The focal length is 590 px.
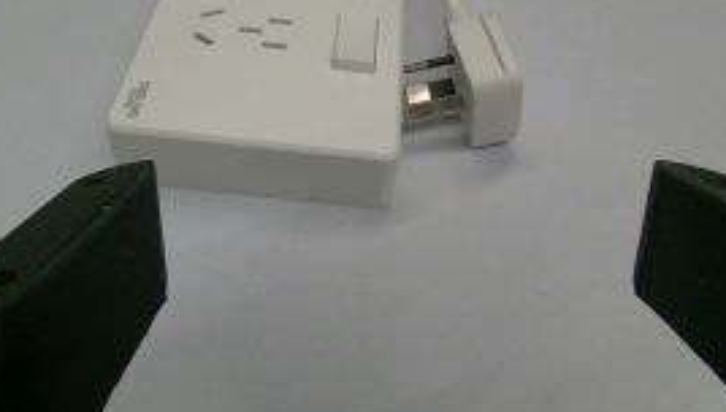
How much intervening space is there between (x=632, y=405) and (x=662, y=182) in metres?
0.088

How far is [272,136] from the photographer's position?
169mm

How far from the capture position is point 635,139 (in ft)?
0.696

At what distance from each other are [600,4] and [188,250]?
20.8cm

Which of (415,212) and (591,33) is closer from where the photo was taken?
(415,212)

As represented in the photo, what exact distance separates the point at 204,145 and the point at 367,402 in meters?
0.084

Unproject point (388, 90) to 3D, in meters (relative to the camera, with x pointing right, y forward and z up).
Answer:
(0.008, 0.183, 0.036)

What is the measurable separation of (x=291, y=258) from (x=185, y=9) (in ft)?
0.310

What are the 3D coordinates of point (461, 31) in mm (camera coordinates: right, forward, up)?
(32, 190, 57)

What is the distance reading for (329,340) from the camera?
0.160 m

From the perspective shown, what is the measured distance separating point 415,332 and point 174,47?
0.116 metres

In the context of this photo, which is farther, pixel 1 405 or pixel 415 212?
pixel 415 212

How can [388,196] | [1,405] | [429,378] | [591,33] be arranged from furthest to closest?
[591,33]
[388,196]
[429,378]
[1,405]

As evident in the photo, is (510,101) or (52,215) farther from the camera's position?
(510,101)

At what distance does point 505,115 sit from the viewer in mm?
187

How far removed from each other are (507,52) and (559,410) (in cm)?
10.4

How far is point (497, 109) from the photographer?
0.608ft

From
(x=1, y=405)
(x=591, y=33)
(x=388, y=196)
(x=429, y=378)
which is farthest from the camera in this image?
(x=591, y=33)

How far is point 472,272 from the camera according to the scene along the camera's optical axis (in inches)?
6.92

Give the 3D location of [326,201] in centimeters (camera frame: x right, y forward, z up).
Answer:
(-1.1, 18.4, 0.1)

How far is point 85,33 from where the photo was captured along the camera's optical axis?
0.221m

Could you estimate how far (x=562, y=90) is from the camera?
0.737 feet

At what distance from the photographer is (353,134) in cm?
17.1
